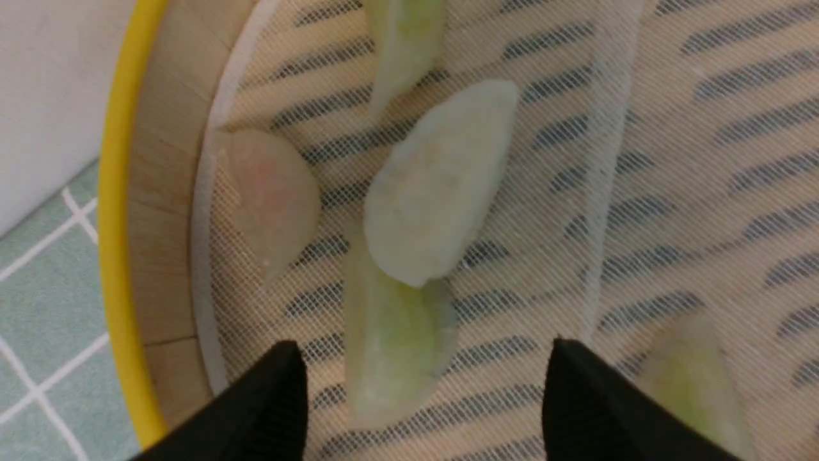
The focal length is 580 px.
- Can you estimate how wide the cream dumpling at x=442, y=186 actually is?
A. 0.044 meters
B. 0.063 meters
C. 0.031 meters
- C. 0.031 meters
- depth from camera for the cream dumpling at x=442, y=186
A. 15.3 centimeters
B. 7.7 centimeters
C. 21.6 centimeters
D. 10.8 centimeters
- A. 15.3 centimeters
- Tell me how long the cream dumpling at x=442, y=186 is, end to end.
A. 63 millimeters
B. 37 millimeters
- A. 63 millimeters
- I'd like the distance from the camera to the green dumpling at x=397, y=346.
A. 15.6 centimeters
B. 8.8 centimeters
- A. 15.6 centimeters
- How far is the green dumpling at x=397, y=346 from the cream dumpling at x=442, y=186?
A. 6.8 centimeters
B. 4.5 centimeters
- B. 4.5 centimeters
